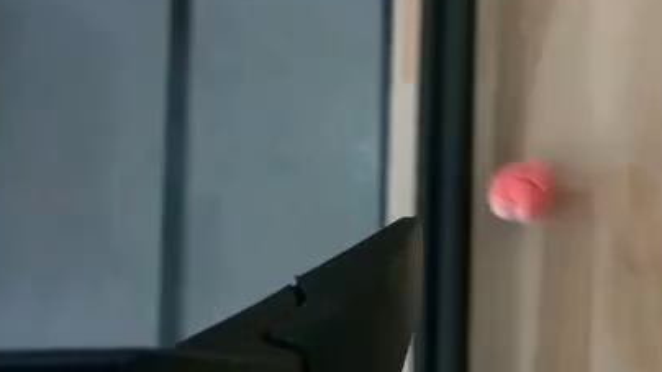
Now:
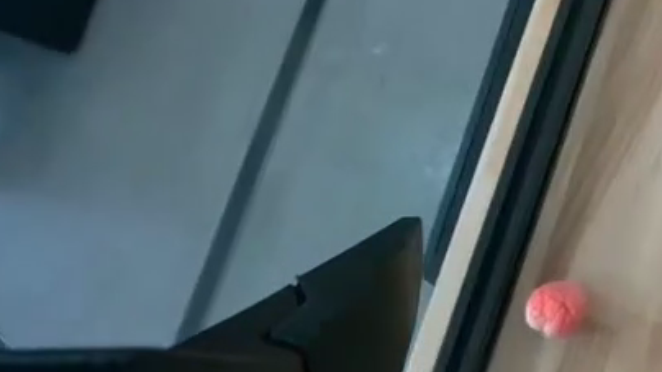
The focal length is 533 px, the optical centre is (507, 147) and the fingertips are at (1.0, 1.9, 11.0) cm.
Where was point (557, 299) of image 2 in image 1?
[520, 178]
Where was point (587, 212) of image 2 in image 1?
[525, 83]
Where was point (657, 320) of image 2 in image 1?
[632, 163]
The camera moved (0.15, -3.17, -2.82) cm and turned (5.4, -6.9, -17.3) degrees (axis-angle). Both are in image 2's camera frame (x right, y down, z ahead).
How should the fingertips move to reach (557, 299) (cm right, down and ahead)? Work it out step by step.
In image 1: (520, 178)
Lens distortion: small
Without the rotation = (520, 178) rotated by (-5.4, 6.9, 17.3) degrees = (567, 241)
Disparity in y = 241 - 299 = -58 px
Pixels from centre = 241 - 147 = 94 px
Depth = (focal length × move down - pixels from centre × move ahead) / disparity = (533 × (-3.17) - 94 × (-2.82)) / (-58) = (-1689.61 - (-265.08)) / (-58) = -1424.53 / (-58) = 24.6 cm
Right of the camera = (x - centre x) × depth / focal length = (557 - 507) × 24.6 / 533 = 2.3 cm
Down from the camera = (y - centre y) × depth / focal length = (299 - 147) × 24.6 / 533 = 7.0 cm
Offset = (right, down, depth) - fingertips = (2.3, 7.0, 24.6) - (1.0, 1.9, 11.0) = (1.3, 5.1, 13.6) cm
Would closing now pinch that exact spot? no
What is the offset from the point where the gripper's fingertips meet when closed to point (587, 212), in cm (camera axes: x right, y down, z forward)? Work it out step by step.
In image 1: (525, 83)
Lens distortion: small
Without the rotation = (525, 83) rotated by (-5.4, 6.9, 17.3) degrees = (599, 150)
Disparity in y = 150 - 212 = -62 px
Pixels from centre = 150 - 147 = 3 px
Depth = (focal length × move down - pixels from centre × move ahead) / disparity = (533 × (-3.17) - 3 × (-2.82)) / (-62) = (-1689.61 - (-8.46)) / (-62) = -1681.15 / (-62) = 27.1 cm
Right of the camera = (x - centre x) × depth / focal length = (587 - 507) × 27.1 / 533 = 4.1 cm
Down from the camera = (y - centre y) × depth / focal length = (212 - 147) × 27.1 / 533 = 3.3 cm
Offset = (right, down, depth) - fingertips = (4.1, 3.3, 27.1) - (1.0, 1.9, 11.0) = (3.1, 1.4, 16.1) cm
Would closing now pinch that exact spot? no
